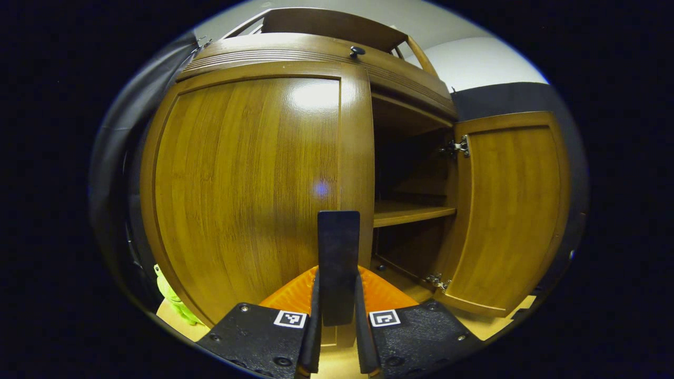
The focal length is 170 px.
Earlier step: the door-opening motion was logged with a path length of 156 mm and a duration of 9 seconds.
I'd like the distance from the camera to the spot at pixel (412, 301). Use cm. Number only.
7.7
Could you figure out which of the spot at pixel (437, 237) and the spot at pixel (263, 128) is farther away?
spot at pixel (437, 237)
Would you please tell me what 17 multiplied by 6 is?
It is 102.
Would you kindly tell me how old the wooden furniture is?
I can't tell its age from the photo.
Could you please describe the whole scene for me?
A fisheye view shows a brown wooden cabinet, with its left door closed and its right door open onto a mostly empty-looking interior. A black gripper with orange parts and two square printed markers reaches in from the bottom. Something bright green is on the floor at the left, and there is dark material on both sides.
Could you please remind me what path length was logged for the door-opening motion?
The logged path length was 156 mm.
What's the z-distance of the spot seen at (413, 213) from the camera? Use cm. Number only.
28.4
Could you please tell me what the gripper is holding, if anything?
The gripper seems to be holding a dark, flat, upright piece between its fingers, though I can't tell exactly what it is.
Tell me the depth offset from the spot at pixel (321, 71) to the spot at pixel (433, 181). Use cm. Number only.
21.6
